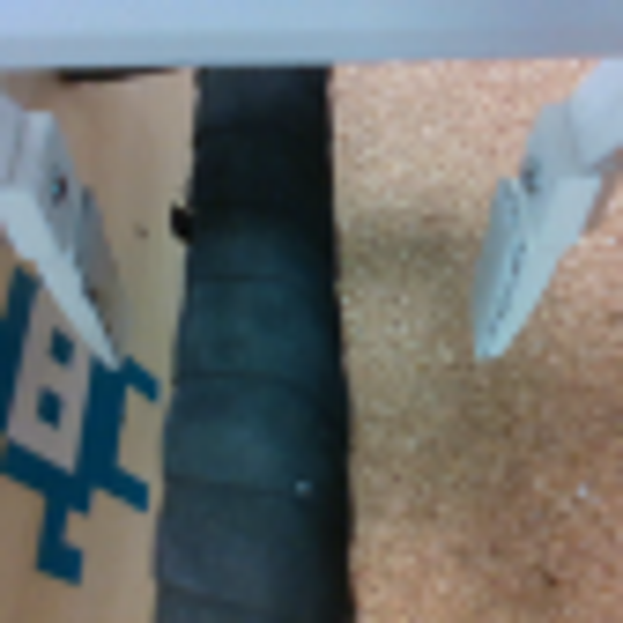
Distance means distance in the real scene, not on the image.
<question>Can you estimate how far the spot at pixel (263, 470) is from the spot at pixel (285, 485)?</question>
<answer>Taking depth into account, the spot at pixel (285, 485) and the spot at pixel (263, 470) are 0.5cm apart.</answer>
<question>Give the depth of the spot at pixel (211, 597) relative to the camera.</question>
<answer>The image puts the spot at pixel (211, 597) at a depth of 12.3cm.</answer>
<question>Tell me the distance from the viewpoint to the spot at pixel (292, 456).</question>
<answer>From the look of it, the spot at pixel (292, 456) is 13.2cm from the camera.</answer>
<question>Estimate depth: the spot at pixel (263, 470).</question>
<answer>Seen from the camera, the spot at pixel (263, 470) lies at a depth of 13.1cm.</answer>
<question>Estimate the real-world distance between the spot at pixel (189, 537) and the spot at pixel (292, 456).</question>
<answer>Measured in 3D, the distance from the spot at pixel (189, 537) to the spot at pixel (292, 456) is 2.2cm.</answer>
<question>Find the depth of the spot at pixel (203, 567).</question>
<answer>The scene depth at the spot at pixel (203, 567) is 12.6cm.</answer>
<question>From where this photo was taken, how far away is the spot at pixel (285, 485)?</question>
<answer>The scene depth at the spot at pixel (285, 485) is 12.9cm.</answer>
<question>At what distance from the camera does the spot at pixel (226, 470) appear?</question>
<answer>The z-distance from the camera to the spot at pixel (226, 470) is 13.2cm.</answer>
